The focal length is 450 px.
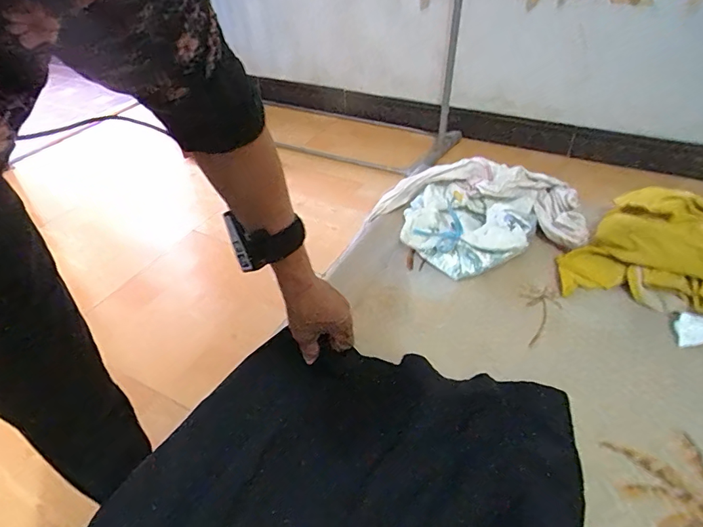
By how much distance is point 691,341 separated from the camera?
1.828ft

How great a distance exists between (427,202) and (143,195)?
1.255 meters

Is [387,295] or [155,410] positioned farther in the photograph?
[155,410]

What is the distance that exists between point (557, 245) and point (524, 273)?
0.093 meters

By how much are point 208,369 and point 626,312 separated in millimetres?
1258

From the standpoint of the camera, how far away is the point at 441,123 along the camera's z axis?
2.014 meters

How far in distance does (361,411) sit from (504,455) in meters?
0.155

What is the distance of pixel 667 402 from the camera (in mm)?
501

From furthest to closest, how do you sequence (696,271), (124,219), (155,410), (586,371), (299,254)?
1. (124,219)
2. (155,410)
3. (696,271)
4. (586,371)
5. (299,254)

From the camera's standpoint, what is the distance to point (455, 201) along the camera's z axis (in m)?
0.751

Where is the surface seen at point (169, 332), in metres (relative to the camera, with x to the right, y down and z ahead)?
(-0.605, 0.230, 1.503)

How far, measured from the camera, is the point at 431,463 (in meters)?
0.470

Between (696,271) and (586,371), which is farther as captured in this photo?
(696,271)

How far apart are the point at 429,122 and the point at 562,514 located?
73.62 inches

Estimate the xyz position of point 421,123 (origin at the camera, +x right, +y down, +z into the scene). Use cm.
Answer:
(32.4, -64.9, 209.8)

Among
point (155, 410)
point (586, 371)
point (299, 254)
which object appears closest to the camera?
point (299, 254)

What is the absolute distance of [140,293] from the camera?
1.520 metres

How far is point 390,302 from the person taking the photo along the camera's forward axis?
0.628 metres

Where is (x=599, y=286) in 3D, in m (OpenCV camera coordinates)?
(0.350, 0.033, 0.639)

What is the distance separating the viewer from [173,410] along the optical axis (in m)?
0.997

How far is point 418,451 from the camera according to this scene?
478 mm

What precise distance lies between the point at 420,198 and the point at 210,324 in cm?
105.0

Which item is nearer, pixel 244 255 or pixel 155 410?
pixel 244 255
